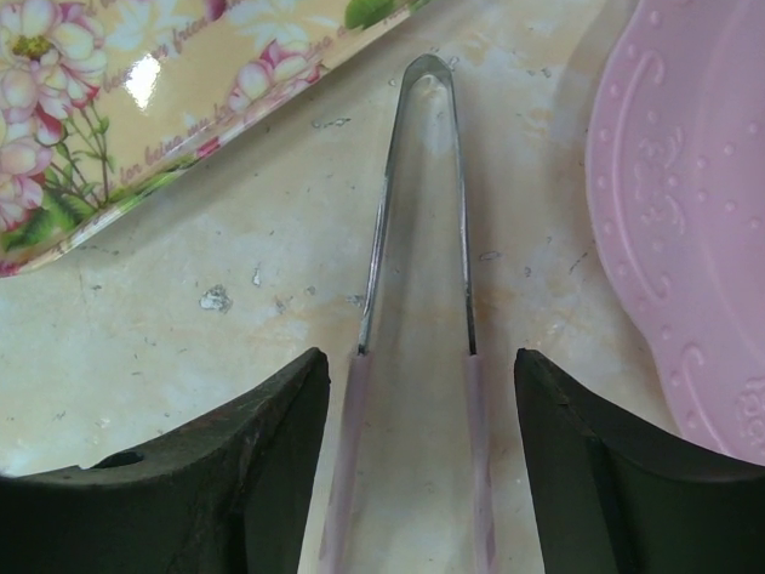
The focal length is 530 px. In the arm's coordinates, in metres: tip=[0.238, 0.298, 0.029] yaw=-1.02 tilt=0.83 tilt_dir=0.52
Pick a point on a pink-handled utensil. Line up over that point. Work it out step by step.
Pink-handled utensil: at (426, 67)
Going straight down, the gripper lands at: (424, 349)
Gap right in the picture ≈ 0.001 m
Gap up in the picture ≈ 0.085 m
Picture right, in the arm's axes = (cos(yaw), sin(yaw)) = (cos(-1.02), sin(-1.02)) = (0.523, -0.852)
Picture up, in the arm's axes = (-sin(yaw), cos(yaw)) = (0.852, 0.523)
Move = gap right × picture right + gap up × picture up = 0.001 × (0.523, -0.852) + 0.085 × (0.852, 0.523) = (0.073, 0.044) m
New position = tip + move = (0.238, 0.298) + (0.073, 0.044) = (0.311, 0.342) m
Length of the move = √(0.073² + 0.044²) = 0.085 m
Lined up already (within 0.02 m)? 0.085 ≥ 0.02, so no
